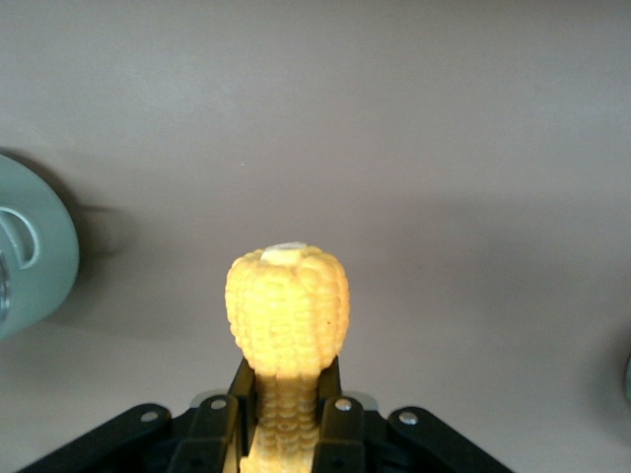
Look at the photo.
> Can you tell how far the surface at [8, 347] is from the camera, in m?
~0.59 metres.
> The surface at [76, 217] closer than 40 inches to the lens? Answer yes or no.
Yes.
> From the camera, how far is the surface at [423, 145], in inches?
~19 inches.
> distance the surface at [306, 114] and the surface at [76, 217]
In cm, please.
~35 centimetres.
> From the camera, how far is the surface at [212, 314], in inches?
~22 inches.
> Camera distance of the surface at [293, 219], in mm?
~507 millimetres.
